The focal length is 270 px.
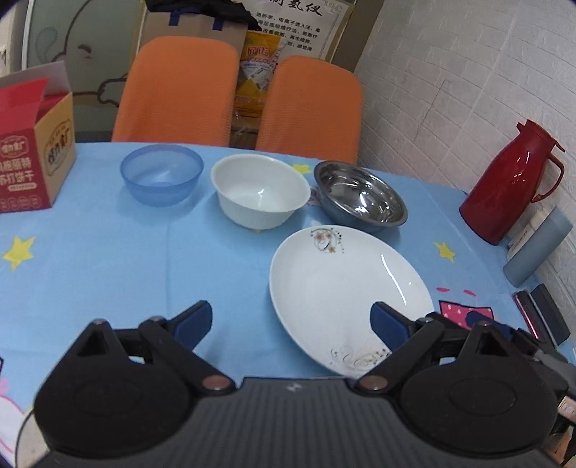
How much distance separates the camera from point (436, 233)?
43.2 cm

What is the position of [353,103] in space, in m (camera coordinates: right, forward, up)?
(0.200, 0.854, 0.485)

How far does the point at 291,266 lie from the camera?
256mm

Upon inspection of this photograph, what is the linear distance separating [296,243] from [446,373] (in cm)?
21.9

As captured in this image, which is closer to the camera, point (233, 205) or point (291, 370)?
point (291, 370)

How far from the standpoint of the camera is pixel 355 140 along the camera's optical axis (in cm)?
91.4

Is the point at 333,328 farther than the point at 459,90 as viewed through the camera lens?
No

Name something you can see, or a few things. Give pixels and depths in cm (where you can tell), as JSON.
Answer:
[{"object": "blue plastic bowl", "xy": [162, 178], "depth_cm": 31.0}, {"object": "red cracker box", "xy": [32, 162]}, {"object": "white bowl", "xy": [261, 194], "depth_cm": 33.9}, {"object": "grey tumbler", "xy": [536, 245]}, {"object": "steel bowl", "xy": [360, 196], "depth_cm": 38.7}, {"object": "red thermos", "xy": [511, 187], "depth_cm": 42.4}]

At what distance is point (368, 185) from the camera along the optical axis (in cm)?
39.3

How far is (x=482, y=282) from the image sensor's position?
373 mm

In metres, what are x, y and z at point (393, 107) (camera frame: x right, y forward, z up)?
(0.377, 0.916, 0.520)

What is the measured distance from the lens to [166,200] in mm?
265

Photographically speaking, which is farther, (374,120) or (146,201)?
(374,120)

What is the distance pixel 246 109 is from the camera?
1.041 m

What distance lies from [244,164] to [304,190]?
83 mm

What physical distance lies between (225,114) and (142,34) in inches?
22.37

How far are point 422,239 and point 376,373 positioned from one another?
1.257ft

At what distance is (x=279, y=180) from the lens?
334mm
